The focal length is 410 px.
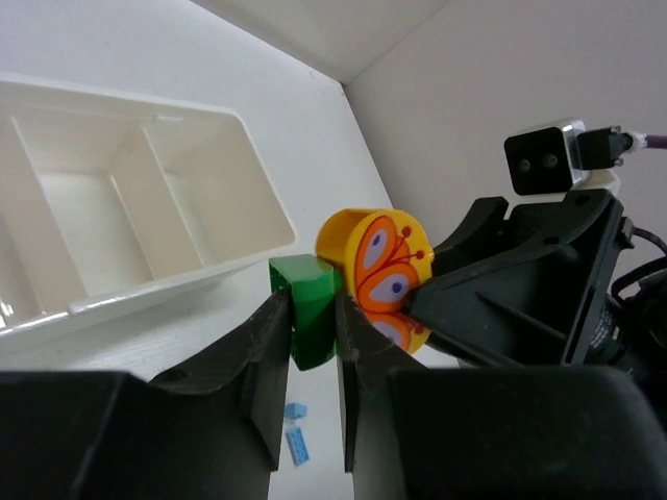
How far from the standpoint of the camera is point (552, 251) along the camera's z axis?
0.187 metres

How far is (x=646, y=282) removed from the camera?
231 mm

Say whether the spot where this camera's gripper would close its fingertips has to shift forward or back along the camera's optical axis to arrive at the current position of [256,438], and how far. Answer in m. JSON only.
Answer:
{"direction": "back", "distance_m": 0.056}

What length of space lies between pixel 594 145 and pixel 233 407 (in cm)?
24.7

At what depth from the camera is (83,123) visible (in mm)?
281

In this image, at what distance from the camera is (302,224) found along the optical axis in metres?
0.543

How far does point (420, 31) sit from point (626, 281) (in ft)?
2.404

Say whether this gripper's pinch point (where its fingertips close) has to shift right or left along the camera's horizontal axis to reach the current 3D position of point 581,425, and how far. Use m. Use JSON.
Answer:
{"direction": "right", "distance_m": 0.025}

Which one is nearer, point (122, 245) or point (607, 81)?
point (122, 245)

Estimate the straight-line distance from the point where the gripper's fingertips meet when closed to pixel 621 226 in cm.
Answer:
16.1

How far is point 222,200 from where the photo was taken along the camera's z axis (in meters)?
0.394

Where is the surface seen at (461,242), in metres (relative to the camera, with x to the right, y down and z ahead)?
(0.069, -0.008, 0.224)

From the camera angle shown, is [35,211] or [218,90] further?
[218,90]

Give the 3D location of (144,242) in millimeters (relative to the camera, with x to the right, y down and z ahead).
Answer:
(-161, -12, 340)

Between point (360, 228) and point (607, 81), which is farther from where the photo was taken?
point (607, 81)

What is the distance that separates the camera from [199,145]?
1.249ft

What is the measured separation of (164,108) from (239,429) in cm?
29.8

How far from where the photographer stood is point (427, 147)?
80.6 cm

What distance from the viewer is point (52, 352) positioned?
0.268 metres

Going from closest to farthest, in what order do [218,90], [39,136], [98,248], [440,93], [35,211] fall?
[35,211] < [39,136] < [98,248] < [218,90] < [440,93]

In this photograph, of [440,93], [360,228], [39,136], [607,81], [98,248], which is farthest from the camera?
[440,93]

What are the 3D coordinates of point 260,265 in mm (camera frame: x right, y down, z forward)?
(-84, 10, 450)

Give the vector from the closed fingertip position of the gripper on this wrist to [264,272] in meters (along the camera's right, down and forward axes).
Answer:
(-0.073, 0.002, 0.302)

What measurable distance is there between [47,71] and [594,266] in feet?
1.433

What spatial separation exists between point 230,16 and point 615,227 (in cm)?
65.1

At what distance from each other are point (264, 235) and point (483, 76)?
58.2 centimetres

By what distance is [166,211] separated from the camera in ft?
1.036
